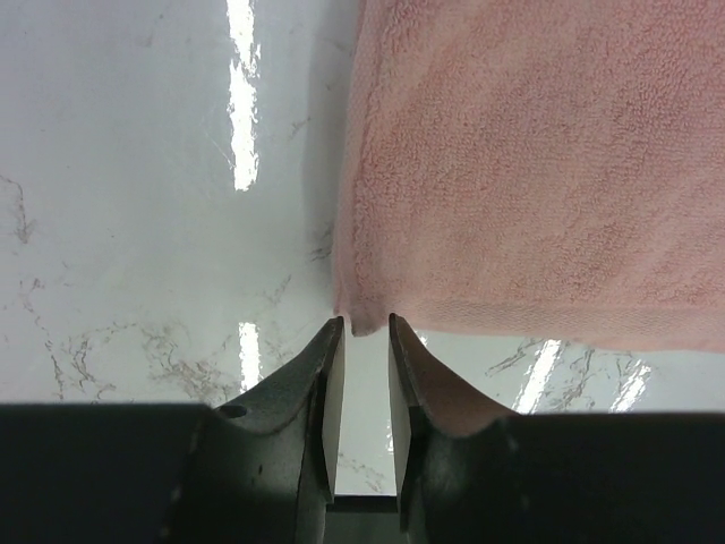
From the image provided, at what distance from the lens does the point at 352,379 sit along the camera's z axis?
187 mm

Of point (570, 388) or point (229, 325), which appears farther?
point (570, 388)

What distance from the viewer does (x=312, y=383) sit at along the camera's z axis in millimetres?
92

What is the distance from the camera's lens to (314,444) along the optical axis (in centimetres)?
9.3

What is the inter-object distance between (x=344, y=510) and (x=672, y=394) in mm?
171

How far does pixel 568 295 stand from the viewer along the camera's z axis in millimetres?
171

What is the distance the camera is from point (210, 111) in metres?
0.129

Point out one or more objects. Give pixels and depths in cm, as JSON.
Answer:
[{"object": "towel", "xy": [532, 170], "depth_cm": 14.4}]

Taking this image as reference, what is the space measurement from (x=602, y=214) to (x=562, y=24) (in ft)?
0.210

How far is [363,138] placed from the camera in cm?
13.5

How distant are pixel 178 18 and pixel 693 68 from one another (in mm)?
147

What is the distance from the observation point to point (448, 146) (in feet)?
0.453

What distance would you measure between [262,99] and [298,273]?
5.9 centimetres

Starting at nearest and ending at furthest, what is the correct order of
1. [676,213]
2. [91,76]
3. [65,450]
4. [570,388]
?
[65,450]
[91,76]
[676,213]
[570,388]

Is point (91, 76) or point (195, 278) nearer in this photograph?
point (91, 76)

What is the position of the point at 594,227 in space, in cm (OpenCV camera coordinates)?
(7.9, -1.6, 15.6)

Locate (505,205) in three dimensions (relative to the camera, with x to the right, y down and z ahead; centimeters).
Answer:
(4.6, -2.3, 14.9)

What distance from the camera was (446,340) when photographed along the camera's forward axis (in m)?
0.179
